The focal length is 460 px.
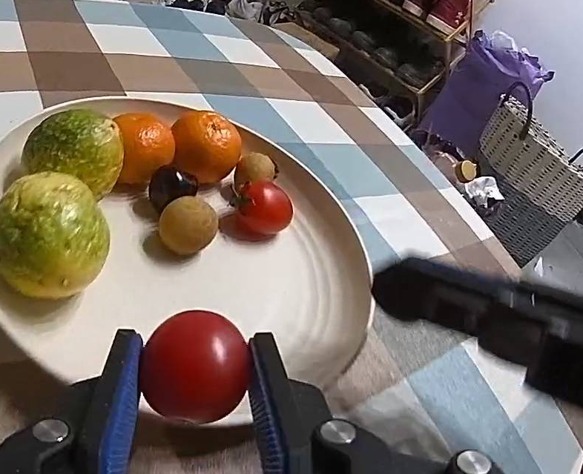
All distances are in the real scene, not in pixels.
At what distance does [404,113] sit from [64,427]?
1.85m

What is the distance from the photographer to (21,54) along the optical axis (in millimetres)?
308

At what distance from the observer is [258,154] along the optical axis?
284 mm

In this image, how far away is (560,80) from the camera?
151.6cm

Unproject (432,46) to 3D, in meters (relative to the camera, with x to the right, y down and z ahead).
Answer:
(0.601, -0.754, 1.685)

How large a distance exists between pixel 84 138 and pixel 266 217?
110mm

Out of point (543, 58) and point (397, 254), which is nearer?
point (397, 254)

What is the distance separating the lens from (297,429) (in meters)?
0.08

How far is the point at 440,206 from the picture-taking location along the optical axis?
43.3 cm

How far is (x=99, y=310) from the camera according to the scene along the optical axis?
0.619 ft

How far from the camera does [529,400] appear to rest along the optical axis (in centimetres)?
29.4

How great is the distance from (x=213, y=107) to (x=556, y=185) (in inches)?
42.04

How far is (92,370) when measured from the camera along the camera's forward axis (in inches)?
6.52

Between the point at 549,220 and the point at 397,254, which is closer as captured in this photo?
the point at 397,254

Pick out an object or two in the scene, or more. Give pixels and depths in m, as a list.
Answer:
- large red tomato (196, 366): 0.110 m
- cream plate (303, 281): 0.262 m
- small tomato (264, 207): 0.257 m

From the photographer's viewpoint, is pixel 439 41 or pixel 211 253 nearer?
pixel 211 253

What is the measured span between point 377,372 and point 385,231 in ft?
0.44

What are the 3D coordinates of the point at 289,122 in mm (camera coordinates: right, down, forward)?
(0, -104, 411)
